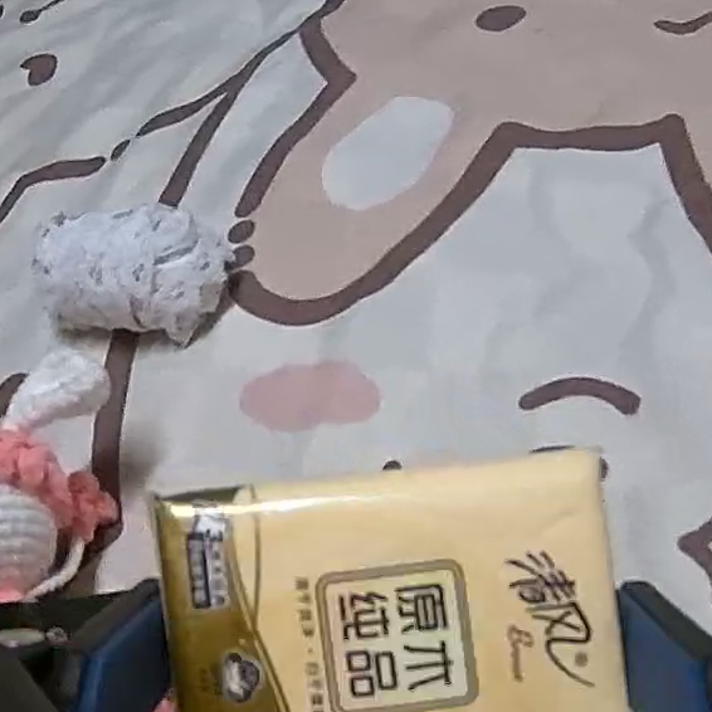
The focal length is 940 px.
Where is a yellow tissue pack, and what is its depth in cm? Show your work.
Pixel: (400, 632)
Edge pixels: (172, 659), (614, 607)
Size in pixels = sqrt((614 - 172)**2 + (659 - 607)**2) = 445 px
True size ~ 6.1 cm
Distance from the camera = focal length * true size / size in pixels = 940 * 6.1 / 445 = 12.9 cm
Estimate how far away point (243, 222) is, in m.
0.361
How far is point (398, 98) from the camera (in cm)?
38.2
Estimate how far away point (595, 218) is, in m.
0.313
